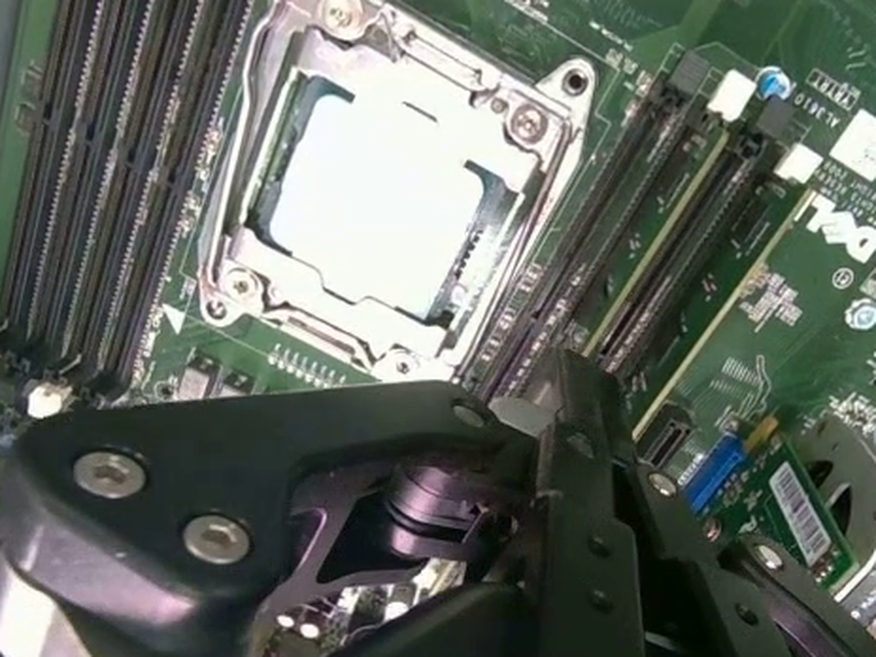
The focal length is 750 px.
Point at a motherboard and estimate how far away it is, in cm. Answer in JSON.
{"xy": [825, 214], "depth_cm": 18.2}
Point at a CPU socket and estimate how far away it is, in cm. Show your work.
Location: (399, 167)
Edges: (335, 357), (438, 31)
Size in pixels = sqrt((438 - 335)**2 + (357 - 31)**2) = 342 px
True size ~ 8.4 cm
Distance from the camera = focal length * true size / size in pixels = 750 * 8.4 / 342 = 18.4 cm
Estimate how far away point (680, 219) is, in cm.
18.1
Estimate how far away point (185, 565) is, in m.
0.068
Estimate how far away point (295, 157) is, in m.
0.175
